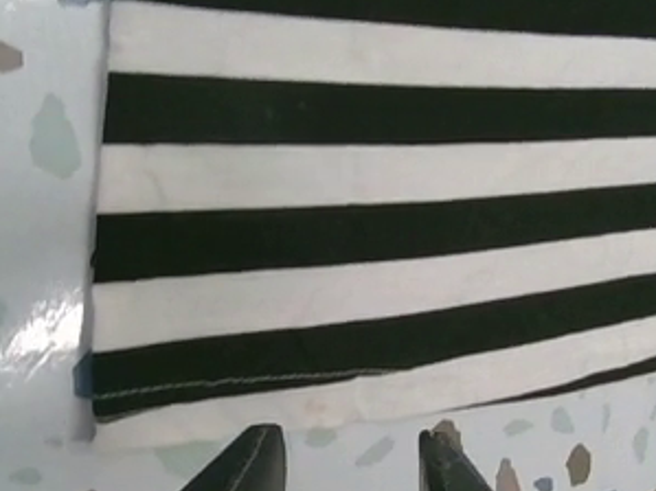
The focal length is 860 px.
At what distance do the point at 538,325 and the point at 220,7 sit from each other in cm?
16.9

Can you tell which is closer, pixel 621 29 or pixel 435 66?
pixel 435 66

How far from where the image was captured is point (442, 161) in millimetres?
294

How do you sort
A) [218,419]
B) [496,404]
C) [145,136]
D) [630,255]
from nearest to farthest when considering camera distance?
[145,136] < [218,419] < [496,404] < [630,255]

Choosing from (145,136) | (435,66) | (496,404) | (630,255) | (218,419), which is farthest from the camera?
(630,255)

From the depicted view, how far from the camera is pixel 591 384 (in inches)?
13.63

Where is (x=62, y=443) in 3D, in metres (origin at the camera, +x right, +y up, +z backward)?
(-0.074, -0.056, -0.241)

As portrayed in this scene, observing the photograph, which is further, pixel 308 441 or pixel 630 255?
pixel 630 255

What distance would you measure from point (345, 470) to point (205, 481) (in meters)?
0.187

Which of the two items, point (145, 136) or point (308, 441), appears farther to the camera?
point (308, 441)

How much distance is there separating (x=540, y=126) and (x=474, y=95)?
0.033 meters

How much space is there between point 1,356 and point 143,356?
3.8 centimetres

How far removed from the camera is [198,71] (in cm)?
24.7

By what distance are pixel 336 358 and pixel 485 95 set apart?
10.6cm

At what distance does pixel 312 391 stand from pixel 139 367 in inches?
2.33

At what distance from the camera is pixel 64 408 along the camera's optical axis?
240 millimetres

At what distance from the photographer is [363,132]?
0.277m

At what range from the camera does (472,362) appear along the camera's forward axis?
1.026ft

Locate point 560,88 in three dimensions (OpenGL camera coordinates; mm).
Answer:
(87, 58, -317)

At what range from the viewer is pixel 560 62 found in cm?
31.6

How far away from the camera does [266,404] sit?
272 millimetres

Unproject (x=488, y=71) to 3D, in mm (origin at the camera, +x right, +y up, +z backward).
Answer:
(56, 61, -299)

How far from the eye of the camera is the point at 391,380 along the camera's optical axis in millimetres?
295
